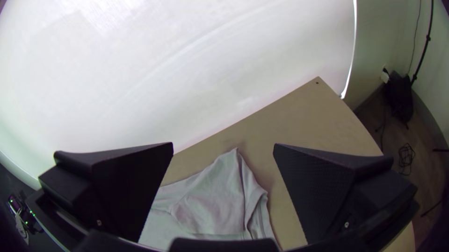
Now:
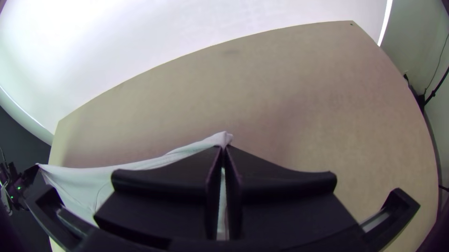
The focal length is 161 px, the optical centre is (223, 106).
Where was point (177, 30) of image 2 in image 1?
[183, 126]
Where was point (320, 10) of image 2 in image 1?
[290, 76]
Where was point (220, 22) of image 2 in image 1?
[214, 114]
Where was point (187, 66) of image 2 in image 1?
[200, 155]
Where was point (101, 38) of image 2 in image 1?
[122, 139]
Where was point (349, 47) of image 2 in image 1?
[314, 114]
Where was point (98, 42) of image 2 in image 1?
[121, 142]
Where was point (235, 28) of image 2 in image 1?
[226, 116]
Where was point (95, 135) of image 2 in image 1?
hidden
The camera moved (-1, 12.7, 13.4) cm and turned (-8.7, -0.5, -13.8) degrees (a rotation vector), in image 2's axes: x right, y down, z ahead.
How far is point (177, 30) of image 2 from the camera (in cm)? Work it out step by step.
Match in image 1: (183, 126)
Lens distortion: too large to triangulate
Estimated depth ≈ 30.6 cm
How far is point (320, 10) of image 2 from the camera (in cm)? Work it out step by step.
Match in image 1: (290, 76)
Lens distortion: too large to triangulate
Estimated depth ≈ 27.6 cm
